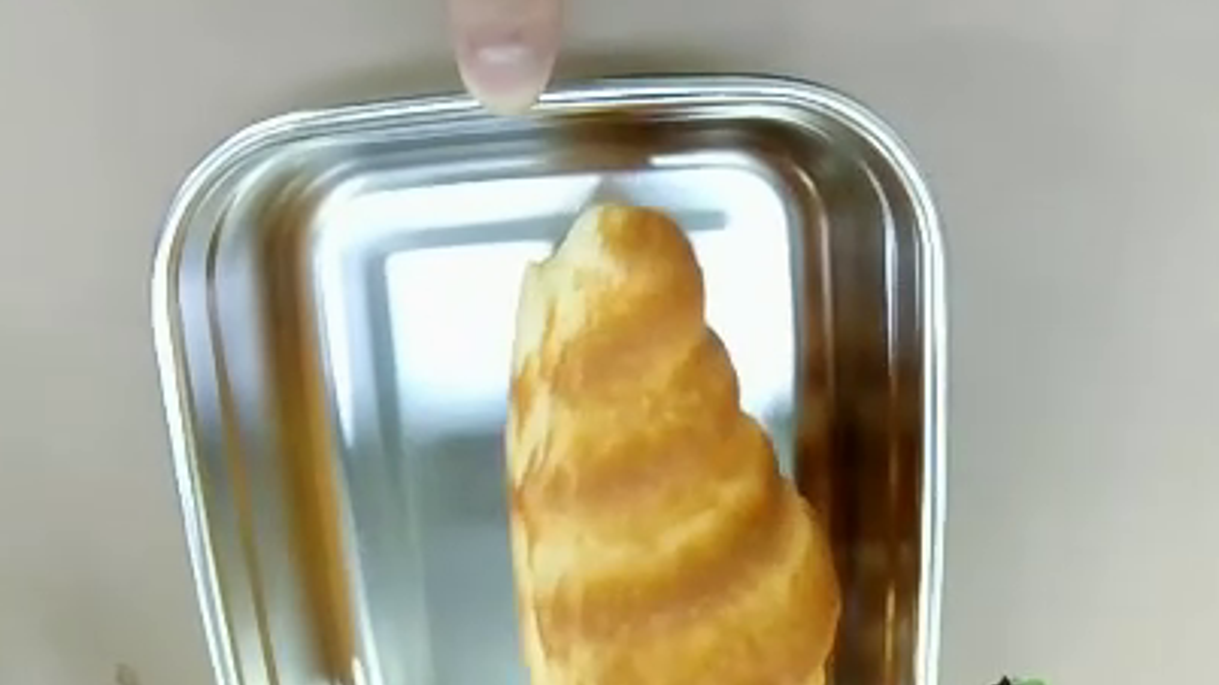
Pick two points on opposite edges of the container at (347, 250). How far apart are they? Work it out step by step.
Physical size ≈ 13.0 cm
Edges: (195, 569), (937, 541)
Size in the image = sqrt((937 - 195)^2 + (569 - 541)^2) = 743 px
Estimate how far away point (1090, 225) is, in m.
0.219
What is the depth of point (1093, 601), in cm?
24.4
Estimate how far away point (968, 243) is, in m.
0.221
